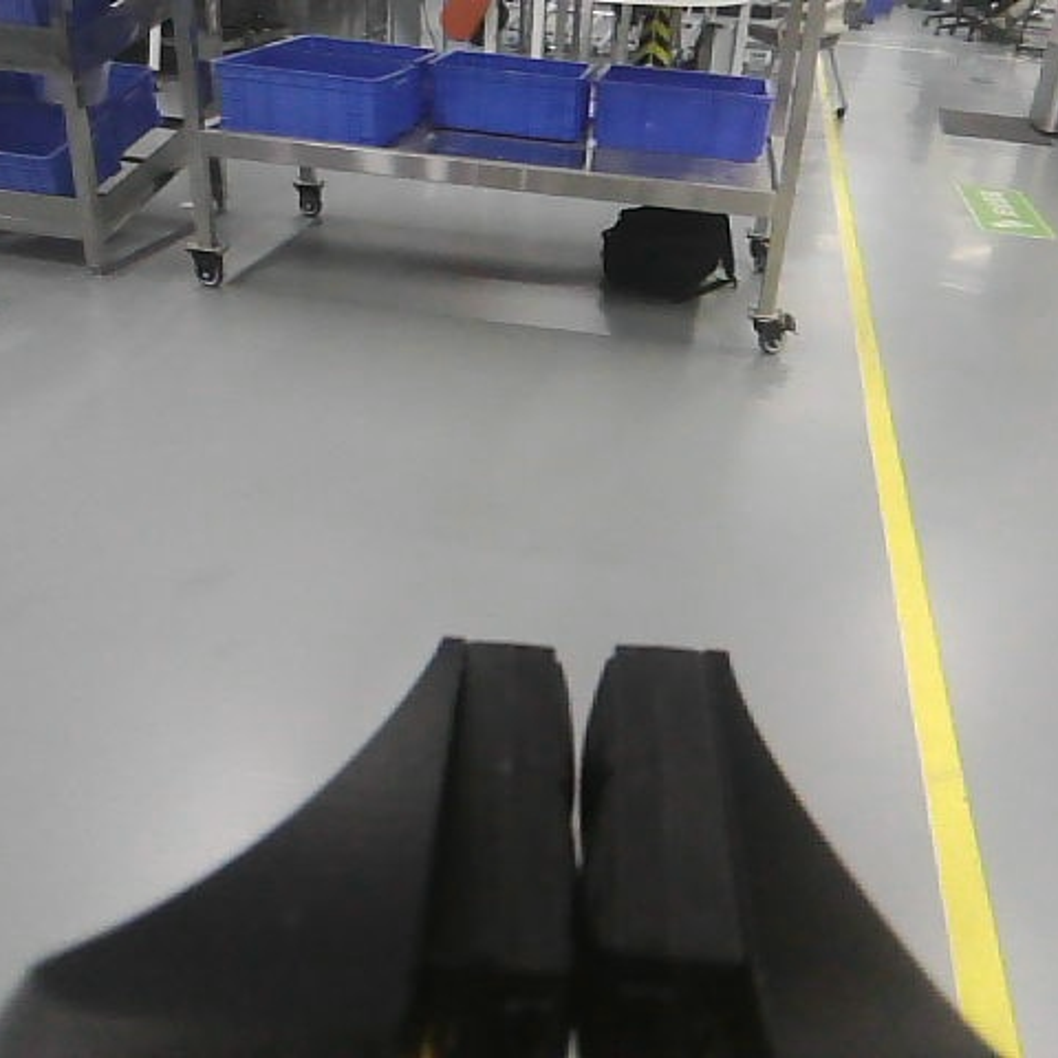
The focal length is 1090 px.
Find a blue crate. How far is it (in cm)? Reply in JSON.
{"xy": [333, 89], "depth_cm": 256.4}
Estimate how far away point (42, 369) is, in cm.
225.4
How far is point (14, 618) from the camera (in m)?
1.545
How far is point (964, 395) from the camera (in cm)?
247.4
